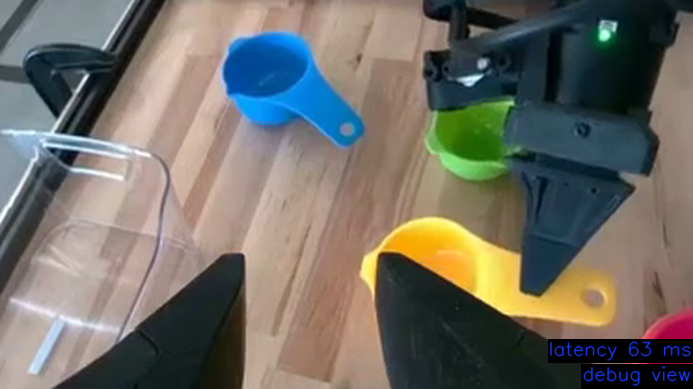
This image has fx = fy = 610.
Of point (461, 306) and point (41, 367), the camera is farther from point (41, 367).
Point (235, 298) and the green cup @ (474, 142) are 0.40 meters apart.
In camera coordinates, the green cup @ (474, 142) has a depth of 0.47 meters.
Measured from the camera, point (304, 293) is 0.43 meters away.
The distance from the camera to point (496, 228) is 0.44 meters.
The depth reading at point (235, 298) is 0.09 meters.
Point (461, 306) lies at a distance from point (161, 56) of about 0.56 meters.
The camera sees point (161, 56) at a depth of 0.59 meters.
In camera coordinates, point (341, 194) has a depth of 0.47 meters.
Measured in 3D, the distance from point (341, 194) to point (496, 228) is 0.11 meters.
